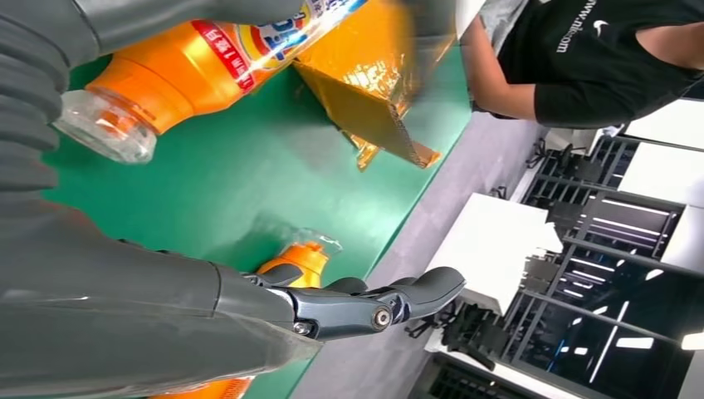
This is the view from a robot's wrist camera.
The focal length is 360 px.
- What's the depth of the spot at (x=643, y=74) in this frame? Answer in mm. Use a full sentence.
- From the lens, the spot at (x=643, y=74) is about 758 mm away.
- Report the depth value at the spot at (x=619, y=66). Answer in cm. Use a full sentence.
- The distance from the camera to the spot at (x=619, y=66) is 76.8 cm.
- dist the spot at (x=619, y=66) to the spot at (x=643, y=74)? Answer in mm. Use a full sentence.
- Taking depth into account, the spot at (x=619, y=66) and the spot at (x=643, y=74) are 50 mm apart.
